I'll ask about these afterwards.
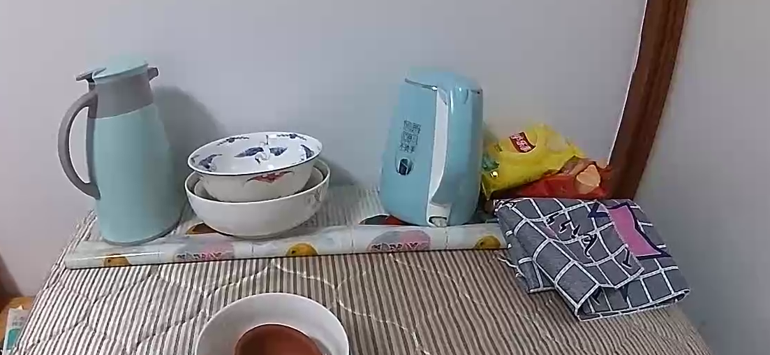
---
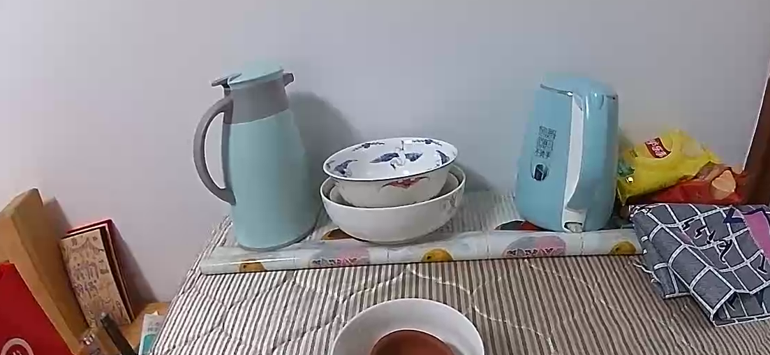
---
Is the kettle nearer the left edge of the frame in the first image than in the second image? Yes.
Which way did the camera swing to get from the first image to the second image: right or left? Left.
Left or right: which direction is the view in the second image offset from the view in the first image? Left.
